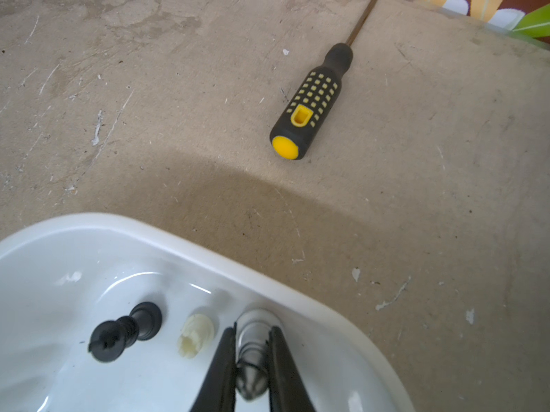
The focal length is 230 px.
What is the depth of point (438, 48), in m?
0.196
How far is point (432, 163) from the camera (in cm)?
16.7
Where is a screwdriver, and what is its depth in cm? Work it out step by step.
Location: (299, 123)
Endpoints: (312, 68), (341, 85)
Size in pixels = √((341 - 312)² + (85 - 68)²) = 34 px
Actual size ≈ 2.2 cm
Distance from the camera = focal length · actual size / size in pixels = 230 · 2.2 / 34 = 14.9 cm
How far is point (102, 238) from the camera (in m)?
0.086
